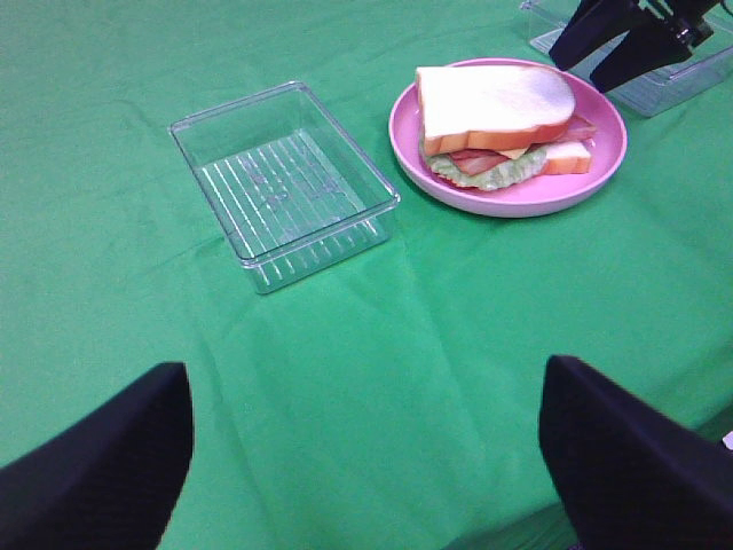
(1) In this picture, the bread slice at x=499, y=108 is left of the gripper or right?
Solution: right
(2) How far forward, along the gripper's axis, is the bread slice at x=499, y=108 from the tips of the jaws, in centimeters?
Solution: 40.2
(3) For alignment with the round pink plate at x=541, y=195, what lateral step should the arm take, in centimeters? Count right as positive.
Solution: 15.8
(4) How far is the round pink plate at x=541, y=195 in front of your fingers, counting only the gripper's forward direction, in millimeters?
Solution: 372
